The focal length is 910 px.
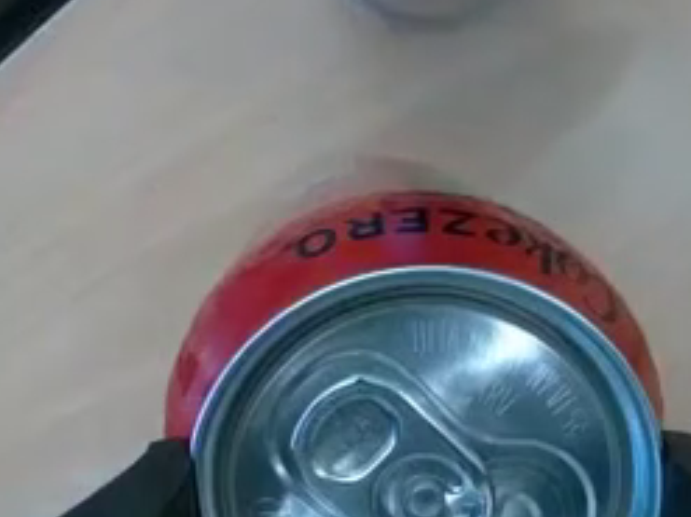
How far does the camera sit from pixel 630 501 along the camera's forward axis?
0.10 meters

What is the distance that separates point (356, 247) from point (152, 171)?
0.14 metres

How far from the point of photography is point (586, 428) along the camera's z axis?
0.319ft

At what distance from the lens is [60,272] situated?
224 mm

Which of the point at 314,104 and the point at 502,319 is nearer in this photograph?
the point at 502,319

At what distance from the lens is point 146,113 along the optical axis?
222mm

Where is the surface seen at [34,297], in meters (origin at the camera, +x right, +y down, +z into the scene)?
(-0.077, 0.010, 0.224)

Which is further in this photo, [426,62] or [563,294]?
[426,62]

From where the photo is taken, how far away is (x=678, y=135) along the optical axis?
22.6 centimetres

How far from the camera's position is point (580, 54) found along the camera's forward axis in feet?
0.73

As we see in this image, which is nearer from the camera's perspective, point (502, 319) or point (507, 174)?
point (502, 319)

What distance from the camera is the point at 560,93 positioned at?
22.5 centimetres

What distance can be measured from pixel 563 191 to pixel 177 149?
0.10m

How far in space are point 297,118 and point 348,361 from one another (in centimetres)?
13.4

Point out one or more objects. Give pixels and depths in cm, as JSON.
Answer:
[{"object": "red Coke Zero can", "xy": [426, 473], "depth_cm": 9.9}]

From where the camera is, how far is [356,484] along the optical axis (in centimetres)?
9.9

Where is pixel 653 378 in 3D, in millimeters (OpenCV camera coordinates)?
(34, 13, 100)

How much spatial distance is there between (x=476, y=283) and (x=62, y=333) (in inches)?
6.14
